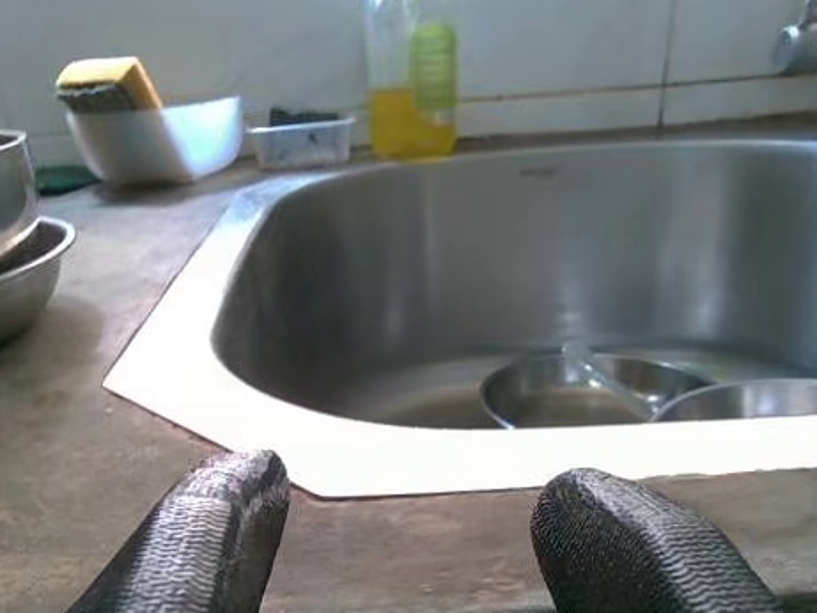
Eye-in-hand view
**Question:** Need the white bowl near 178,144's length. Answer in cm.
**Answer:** 12.1 centimeters

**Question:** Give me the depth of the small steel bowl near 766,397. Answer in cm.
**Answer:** 43.2 centimeters

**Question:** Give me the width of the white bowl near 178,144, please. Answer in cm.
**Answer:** 5.0 centimeters

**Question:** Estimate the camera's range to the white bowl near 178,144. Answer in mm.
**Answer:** 524 millimeters

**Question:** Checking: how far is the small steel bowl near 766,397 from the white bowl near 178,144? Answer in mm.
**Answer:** 433 millimeters

